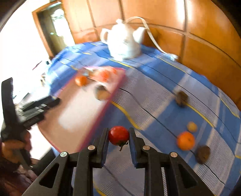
- depth to the surface at column 162, row 57: 37.4 cm.
- measured depth of the red tomato at column 118, row 135: 10.2 cm.
- the small yellowish fruit at column 192, row 127 camera range: 16.3 cm.
- farthest of the surface at column 77, row 125 and the surface at column 98, row 177: The surface at column 77, row 125.
- camera depth of the surface at column 192, row 108: 20.5 cm.
- the surface at column 140, row 39 distance from lens: 32.0 cm.
- farther from camera (the surface at column 113, row 103 vs the surface at column 70, row 77): The surface at column 70, row 77.
